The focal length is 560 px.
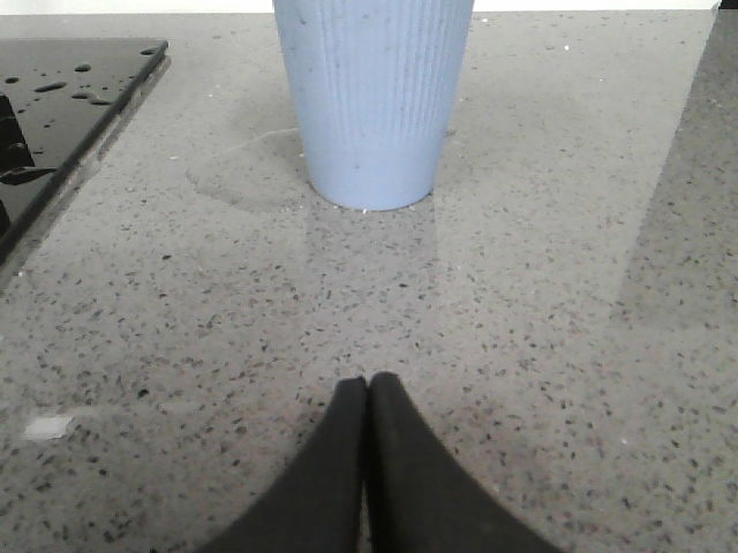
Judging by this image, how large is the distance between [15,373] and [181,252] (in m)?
0.068

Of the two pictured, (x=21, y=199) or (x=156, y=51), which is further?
(x=156, y=51)

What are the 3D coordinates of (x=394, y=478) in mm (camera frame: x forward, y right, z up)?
(77, 3, -29)

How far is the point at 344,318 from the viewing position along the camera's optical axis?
0.605 feet

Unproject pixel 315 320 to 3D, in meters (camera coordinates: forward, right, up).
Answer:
(0.184, -0.019, -0.018)

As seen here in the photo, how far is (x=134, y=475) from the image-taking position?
0.139m

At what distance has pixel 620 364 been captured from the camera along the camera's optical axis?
0.555 ft

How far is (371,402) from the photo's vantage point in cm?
10.0

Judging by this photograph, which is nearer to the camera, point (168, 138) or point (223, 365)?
point (223, 365)

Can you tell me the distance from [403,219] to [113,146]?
15.8 cm

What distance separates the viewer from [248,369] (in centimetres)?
16.7

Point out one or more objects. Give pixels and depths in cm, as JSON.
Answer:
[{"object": "speckled grey counter", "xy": [554, 347], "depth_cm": 17.5}, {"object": "pale blue ribbed cup", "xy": [371, 97], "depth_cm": 20.2}]

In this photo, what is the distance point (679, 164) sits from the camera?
0.898ft

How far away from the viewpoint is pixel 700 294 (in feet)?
0.640

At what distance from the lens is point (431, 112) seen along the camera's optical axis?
0.213 metres

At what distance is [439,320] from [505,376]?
29 mm

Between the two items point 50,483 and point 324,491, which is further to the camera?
point 50,483

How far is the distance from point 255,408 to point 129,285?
0.075 meters
